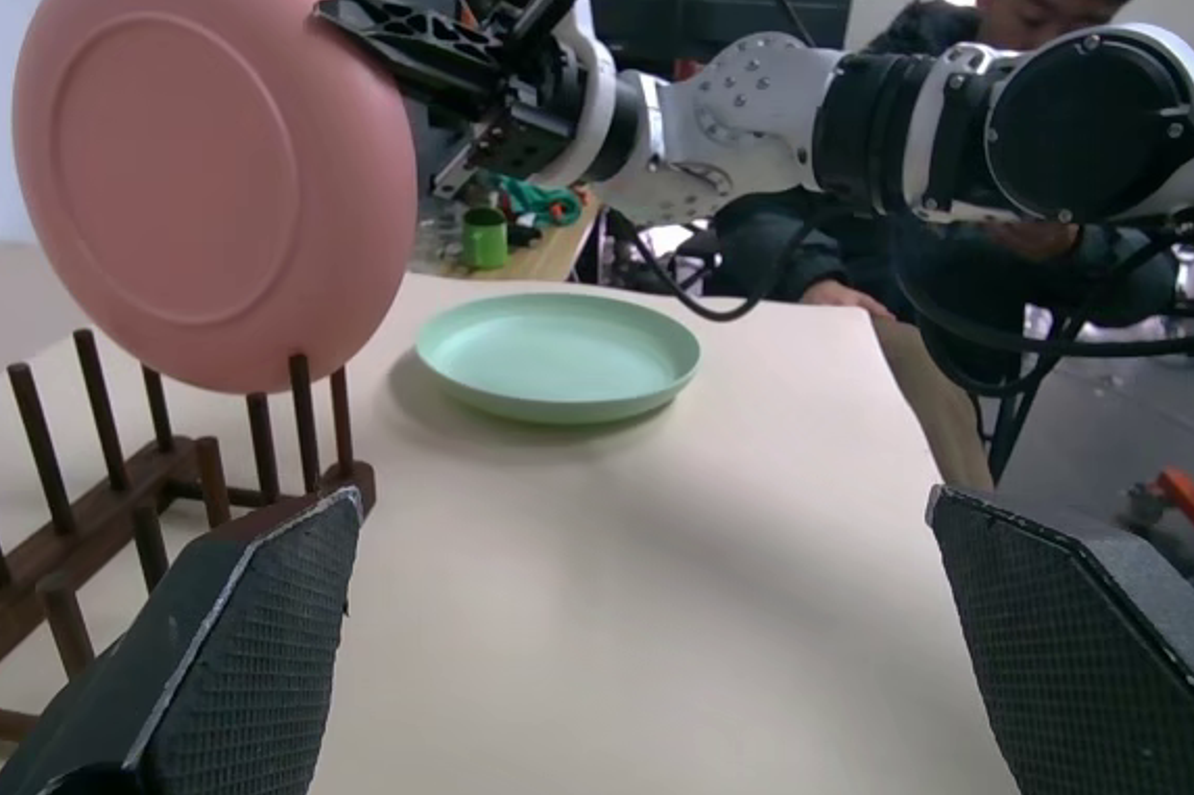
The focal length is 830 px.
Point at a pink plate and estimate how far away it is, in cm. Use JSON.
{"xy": [216, 149], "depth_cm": 31.0}
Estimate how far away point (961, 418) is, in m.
0.78
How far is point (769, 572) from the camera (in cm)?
37.8
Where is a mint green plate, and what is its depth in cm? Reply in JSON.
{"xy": [535, 357], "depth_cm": 58.7}
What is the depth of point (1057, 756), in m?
0.08
